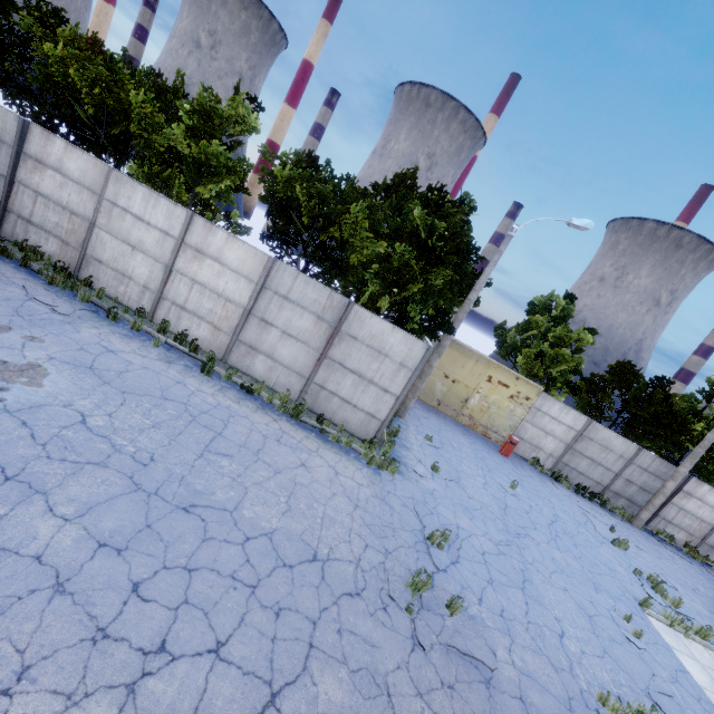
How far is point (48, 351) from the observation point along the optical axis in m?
7.68

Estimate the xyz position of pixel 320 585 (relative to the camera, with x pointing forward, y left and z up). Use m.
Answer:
(5.88, 0.60, -3.75)

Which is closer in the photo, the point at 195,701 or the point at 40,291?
the point at 195,701

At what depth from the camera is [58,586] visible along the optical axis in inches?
161

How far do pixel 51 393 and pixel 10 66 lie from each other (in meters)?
20.0

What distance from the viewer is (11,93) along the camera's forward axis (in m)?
15.7

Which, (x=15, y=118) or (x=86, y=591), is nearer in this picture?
(x=86, y=591)

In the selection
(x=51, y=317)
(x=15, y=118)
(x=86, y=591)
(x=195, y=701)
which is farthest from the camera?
(x=15, y=118)

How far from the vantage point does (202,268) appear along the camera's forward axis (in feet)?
36.2

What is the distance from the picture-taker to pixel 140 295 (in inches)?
450

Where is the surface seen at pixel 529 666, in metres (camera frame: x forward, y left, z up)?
(6.56, -3.17, -5.69)

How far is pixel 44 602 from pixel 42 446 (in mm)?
2595

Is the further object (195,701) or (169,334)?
(169,334)

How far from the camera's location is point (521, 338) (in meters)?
32.7

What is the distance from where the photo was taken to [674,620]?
1066cm

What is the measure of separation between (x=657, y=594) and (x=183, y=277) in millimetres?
19299

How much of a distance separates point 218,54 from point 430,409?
99369 millimetres

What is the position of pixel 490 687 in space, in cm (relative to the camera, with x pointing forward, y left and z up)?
(575, -215, -533)

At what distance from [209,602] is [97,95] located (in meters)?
16.2

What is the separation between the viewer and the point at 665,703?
7.49m

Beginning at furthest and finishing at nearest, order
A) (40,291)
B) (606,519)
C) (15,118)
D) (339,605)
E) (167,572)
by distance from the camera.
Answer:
(606,519) → (15,118) → (40,291) → (339,605) → (167,572)

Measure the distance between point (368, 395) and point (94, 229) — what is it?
395 inches

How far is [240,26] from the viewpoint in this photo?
7938 centimetres
